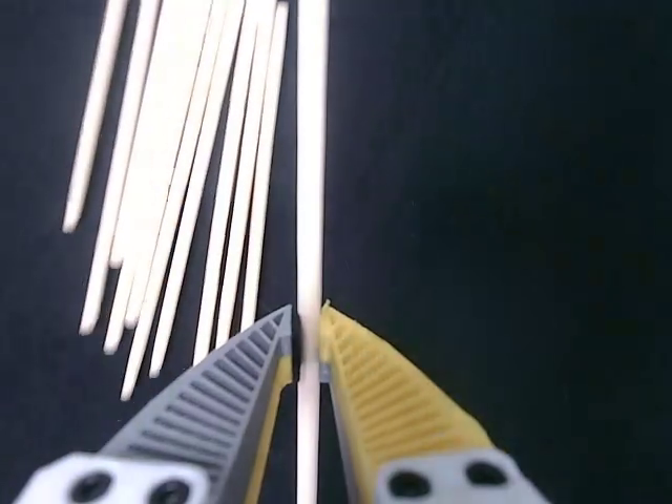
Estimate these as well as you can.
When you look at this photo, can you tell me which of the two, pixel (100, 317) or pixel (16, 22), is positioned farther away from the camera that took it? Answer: Pixel (100, 317)
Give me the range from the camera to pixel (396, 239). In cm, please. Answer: 20.1 centimeters
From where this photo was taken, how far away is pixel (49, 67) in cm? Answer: 17.9 centimeters
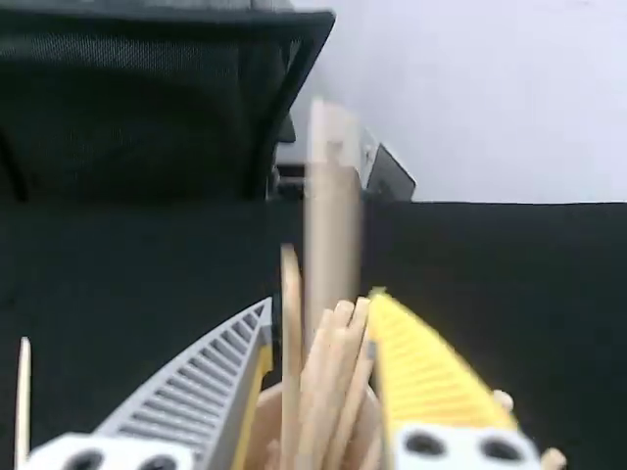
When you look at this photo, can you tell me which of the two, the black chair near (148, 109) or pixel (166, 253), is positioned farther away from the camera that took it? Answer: The black chair near (148, 109)
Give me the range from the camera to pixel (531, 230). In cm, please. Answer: 56.0 centimeters
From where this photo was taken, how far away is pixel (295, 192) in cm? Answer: 176.7 centimeters
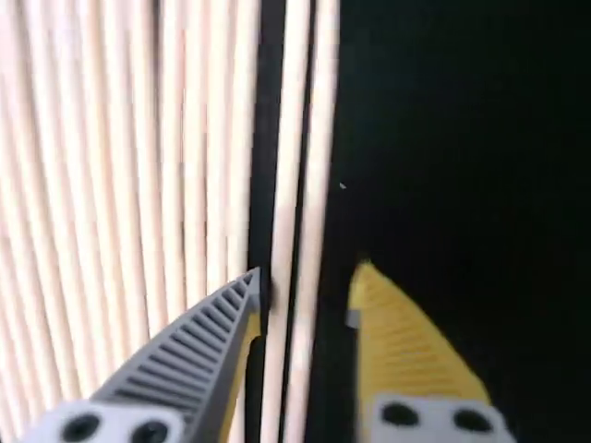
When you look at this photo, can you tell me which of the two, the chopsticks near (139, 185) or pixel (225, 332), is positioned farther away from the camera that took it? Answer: The chopsticks near (139, 185)
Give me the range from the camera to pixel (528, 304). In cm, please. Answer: 13.4 centimeters
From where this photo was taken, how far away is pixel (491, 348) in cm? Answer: 14.0 centimeters
